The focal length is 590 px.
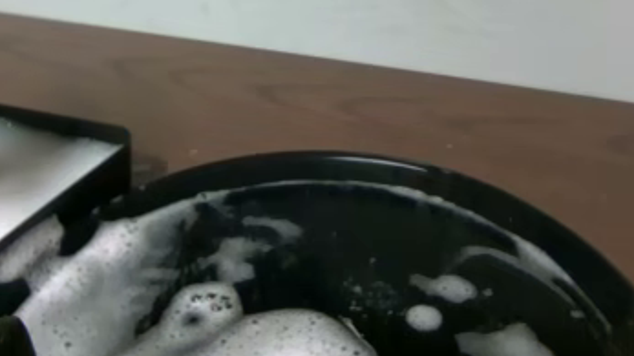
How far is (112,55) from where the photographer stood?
69.6cm

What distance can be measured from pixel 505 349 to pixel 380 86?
0.346m

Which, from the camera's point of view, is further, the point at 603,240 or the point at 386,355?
the point at 603,240

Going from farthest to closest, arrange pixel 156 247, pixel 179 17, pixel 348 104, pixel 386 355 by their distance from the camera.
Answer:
pixel 179 17 → pixel 348 104 → pixel 156 247 → pixel 386 355

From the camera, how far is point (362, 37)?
0.642m

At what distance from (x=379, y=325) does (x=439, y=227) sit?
9.7cm

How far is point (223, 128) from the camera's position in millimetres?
537

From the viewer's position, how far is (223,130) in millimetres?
533

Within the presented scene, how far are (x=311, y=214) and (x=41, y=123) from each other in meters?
0.230

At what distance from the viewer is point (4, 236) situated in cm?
36.4

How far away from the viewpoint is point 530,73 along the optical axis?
1.942 ft

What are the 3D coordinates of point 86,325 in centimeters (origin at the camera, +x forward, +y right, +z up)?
(33.0, -12.7, -8.1)

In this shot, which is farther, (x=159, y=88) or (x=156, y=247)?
(x=159, y=88)

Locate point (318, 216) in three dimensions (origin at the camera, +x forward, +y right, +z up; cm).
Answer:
(40.9, 0.1, -2.6)

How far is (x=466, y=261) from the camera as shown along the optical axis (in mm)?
371

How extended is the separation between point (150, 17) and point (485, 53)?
1.388ft

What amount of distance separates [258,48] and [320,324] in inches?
17.66

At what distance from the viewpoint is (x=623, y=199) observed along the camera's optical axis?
435mm

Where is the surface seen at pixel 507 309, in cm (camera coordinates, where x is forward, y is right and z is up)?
(33.7, 10.6, -7.3)

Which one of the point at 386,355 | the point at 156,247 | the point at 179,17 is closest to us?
the point at 386,355

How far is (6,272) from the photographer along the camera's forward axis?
1.106 feet

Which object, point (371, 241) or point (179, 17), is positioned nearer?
point (371, 241)

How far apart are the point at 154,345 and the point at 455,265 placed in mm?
182
